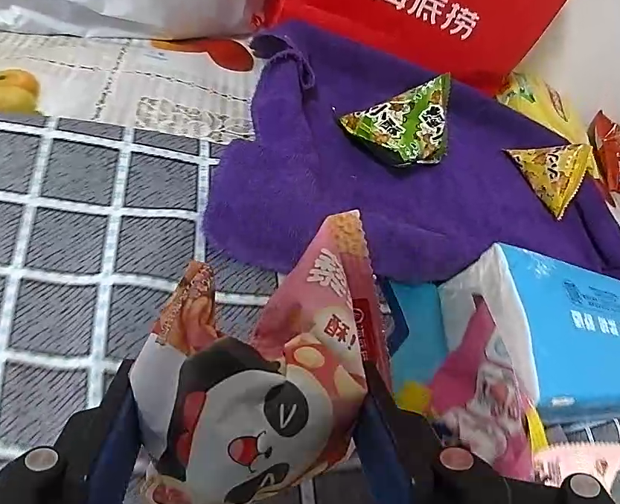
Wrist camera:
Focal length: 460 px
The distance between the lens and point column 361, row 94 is thirty-six centimetres.
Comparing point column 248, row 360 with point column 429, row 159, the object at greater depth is point column 429, row 159.
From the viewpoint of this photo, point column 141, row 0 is twenty-seven centimetres away.
